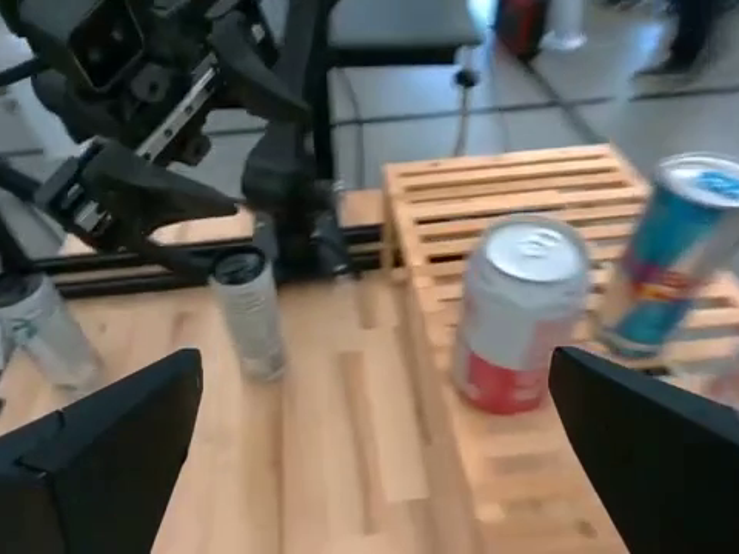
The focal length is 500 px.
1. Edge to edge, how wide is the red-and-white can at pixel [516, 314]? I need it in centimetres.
around 5.9 centimetres
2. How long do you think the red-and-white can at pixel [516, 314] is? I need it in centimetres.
around 12.4 centimetres
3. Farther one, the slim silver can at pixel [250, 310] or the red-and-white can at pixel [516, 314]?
the slim silver can
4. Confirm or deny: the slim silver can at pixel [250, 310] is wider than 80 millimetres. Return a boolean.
false
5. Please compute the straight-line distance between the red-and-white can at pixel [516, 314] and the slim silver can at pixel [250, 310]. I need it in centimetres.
around 27.4 centimetres
